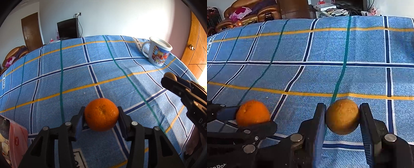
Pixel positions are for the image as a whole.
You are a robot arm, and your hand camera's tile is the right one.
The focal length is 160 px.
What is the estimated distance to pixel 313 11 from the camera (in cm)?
384.9

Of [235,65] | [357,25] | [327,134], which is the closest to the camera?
[327,134]

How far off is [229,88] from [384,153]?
0.991ft

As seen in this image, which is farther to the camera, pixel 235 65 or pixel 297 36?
pixel 235 65

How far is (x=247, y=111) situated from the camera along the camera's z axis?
0.176 meters

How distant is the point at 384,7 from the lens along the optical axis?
1.224 m

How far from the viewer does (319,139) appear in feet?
0.290

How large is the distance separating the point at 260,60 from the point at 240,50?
8.8cm

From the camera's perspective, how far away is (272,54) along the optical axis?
0.337 metres

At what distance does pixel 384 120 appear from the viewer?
0.168 m

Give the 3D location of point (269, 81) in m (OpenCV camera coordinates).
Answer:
(-0.076, -0.004, 0.281)

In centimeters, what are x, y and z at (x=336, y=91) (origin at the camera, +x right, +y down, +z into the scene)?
(3.7, 1.2, 22.3)

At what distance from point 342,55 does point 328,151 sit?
18.4 cm

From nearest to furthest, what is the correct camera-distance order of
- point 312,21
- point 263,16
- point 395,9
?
point 312,21 < point 395,9 < point 263,16

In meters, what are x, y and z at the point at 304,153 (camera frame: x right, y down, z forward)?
(-0.005, 0.037, 0.077)

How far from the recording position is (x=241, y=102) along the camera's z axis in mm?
250

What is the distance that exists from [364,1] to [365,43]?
4.253 ft

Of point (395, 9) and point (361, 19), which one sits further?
point (395, 9)

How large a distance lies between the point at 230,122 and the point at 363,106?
0.669 ft

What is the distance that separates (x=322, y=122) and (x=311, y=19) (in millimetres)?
293

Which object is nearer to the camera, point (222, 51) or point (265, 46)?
point (265, 46)

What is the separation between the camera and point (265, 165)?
0.234 feet

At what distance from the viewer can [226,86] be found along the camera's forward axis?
0.299 metres
